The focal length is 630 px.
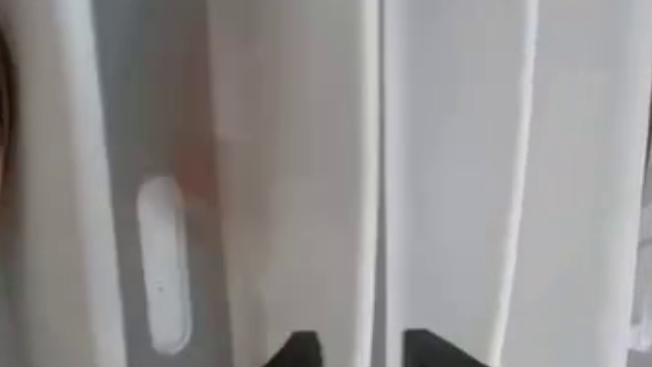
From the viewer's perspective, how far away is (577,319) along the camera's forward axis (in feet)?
0.743

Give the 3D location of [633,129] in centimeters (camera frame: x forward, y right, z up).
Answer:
(21.3, 10.1, 1.7)

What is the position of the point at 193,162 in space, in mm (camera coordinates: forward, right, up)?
(152, -32, 5)

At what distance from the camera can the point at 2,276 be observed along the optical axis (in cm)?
10.0

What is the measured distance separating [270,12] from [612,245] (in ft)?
0.478

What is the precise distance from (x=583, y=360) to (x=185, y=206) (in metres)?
0.160

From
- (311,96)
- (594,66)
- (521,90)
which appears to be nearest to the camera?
(311,96)

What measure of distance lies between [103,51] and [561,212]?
0.538 feet

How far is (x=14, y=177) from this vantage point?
9.7cm

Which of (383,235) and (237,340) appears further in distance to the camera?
(383,235)

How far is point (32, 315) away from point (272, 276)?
65 millimetres

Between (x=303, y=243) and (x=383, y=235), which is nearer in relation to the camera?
(x=303, y=243)

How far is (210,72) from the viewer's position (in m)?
0.152

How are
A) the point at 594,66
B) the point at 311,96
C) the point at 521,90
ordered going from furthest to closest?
1. the point at 594,66
2. the point at 521,90
3. the point at 311,96

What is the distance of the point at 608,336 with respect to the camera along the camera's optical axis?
22.2cm

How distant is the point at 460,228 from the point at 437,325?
3.4cm

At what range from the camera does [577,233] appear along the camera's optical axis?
224 mm

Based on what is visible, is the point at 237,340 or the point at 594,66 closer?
the point at 237,340

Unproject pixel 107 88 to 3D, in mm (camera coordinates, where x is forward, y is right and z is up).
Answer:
(137, -47, 20)

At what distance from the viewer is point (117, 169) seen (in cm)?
14.1

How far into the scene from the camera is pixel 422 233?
0.662 ft

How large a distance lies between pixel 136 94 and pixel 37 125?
4.7cm

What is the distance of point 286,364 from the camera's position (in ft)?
0.284
